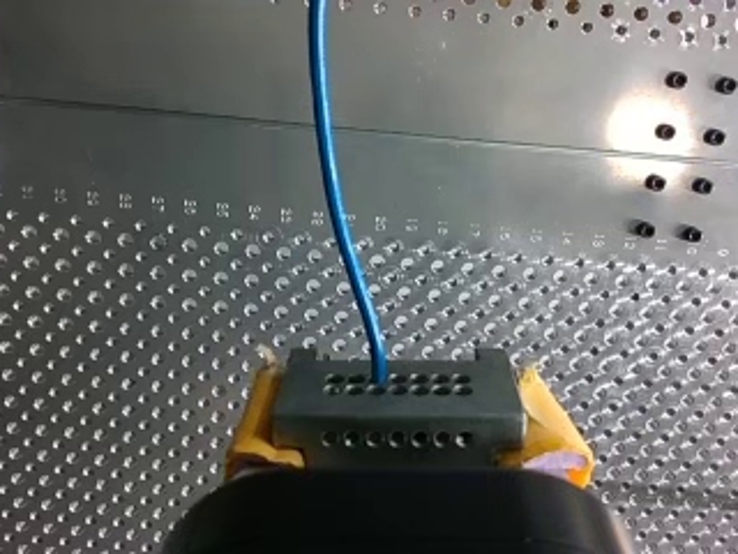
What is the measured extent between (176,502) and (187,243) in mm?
193

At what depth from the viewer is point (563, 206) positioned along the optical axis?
436mm

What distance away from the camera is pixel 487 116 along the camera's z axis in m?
0.42

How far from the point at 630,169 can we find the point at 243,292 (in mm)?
257

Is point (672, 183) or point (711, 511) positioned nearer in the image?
point (672, 183)

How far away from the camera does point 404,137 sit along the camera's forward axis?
42.5 centimetres

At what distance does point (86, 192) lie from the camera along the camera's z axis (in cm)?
43.9

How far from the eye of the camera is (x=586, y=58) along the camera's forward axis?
0.41 meters

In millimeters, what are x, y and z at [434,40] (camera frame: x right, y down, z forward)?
(39, -138, 410)

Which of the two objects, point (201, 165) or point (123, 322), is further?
point (123, 322)

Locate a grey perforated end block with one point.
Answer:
(397, 400)

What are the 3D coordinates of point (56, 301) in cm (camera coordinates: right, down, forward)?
(-20.3, 1.6, 45.9)

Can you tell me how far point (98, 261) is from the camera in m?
0.45

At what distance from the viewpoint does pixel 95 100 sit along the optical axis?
0.42 metres

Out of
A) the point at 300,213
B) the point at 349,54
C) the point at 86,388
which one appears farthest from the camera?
the point at 86,388

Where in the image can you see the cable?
(340, 197)

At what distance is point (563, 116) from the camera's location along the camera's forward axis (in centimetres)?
42.1

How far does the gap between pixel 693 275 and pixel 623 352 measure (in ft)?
0.22

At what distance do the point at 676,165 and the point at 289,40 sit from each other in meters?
0.25
